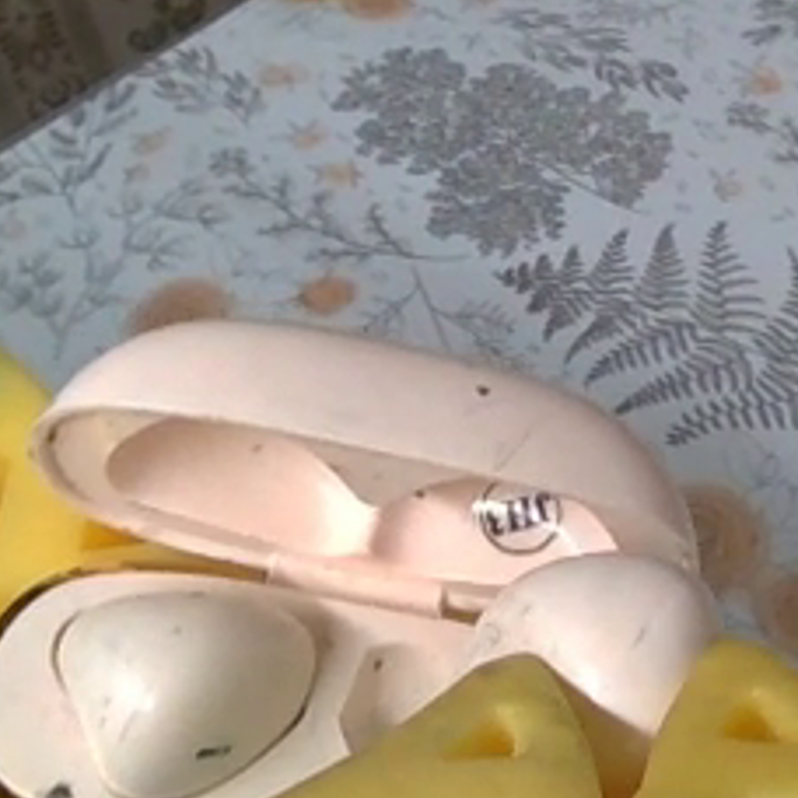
I'm curious, which is larger in real life, the lid or the tiny slippery earbud @ (183, 684)?
A) the tiny slippery earbud B) the lid
B

in this photo, which way does the tiny slippery earbud @ (183, 684) have to slide to end up at the lid: right or left?
A) right B) left
A

Which vertical direction in the image is the lid from the tiny slippery earbud @ (183, 684)? Select up or down.
A) down B) up
B

To bring the lid to the pale earbud @ (621, 624), should the robot move it toward the left or the right side of the image?
A) left B) right
B

